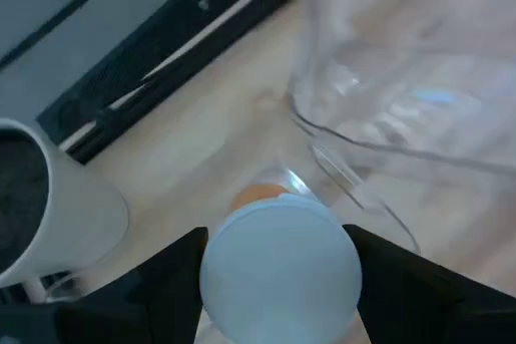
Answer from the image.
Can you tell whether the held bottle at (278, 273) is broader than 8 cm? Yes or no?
No.
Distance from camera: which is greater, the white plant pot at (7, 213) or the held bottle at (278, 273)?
The white plant pot.
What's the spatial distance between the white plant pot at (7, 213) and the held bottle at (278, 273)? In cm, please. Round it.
25 cm.
